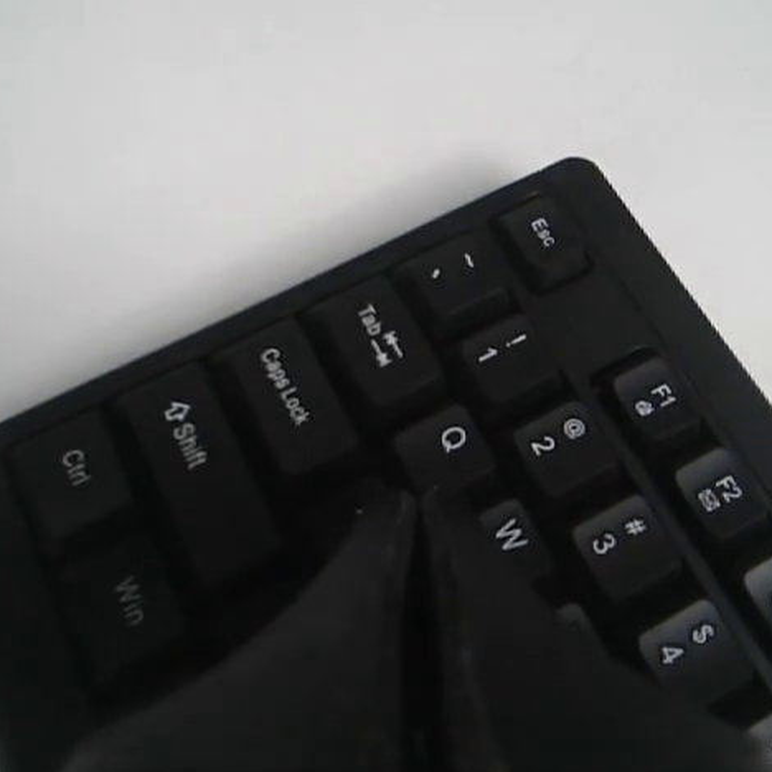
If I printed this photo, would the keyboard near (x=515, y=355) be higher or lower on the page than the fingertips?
Higher.

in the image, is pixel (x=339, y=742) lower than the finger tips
Yes.

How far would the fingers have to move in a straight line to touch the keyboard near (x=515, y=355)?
48 millimetres.

